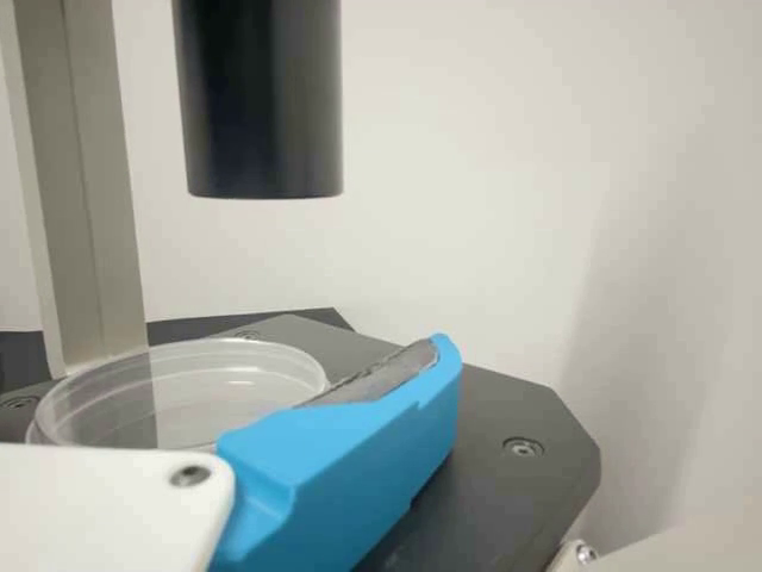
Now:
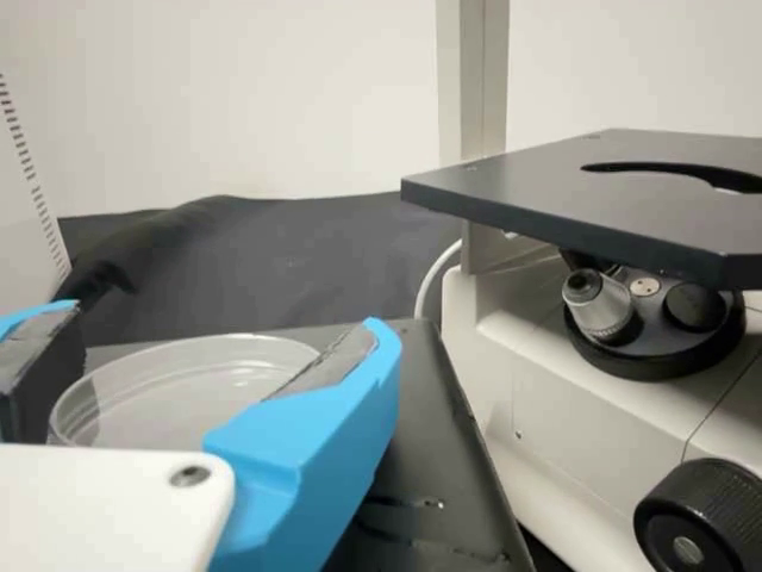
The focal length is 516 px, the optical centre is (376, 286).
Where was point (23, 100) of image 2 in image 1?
out of view
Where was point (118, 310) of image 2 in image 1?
out of view
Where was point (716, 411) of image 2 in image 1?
out of view
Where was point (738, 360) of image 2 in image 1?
out of view
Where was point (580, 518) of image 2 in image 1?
out of view
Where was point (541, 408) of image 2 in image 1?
out of view
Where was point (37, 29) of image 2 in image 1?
out of view
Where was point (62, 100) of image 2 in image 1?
out of view
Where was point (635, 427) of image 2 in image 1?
out of view
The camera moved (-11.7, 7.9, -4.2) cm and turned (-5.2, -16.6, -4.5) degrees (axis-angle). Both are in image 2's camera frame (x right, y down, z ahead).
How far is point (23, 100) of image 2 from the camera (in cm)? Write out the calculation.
Match in image 1: out of view, so can't triangulate
Depth by eye ≈ 96.2 cm
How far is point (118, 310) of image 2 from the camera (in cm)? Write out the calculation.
Match in image 1: out of view, so can't triangulate
Depth by eye ≈ 57.8 cm
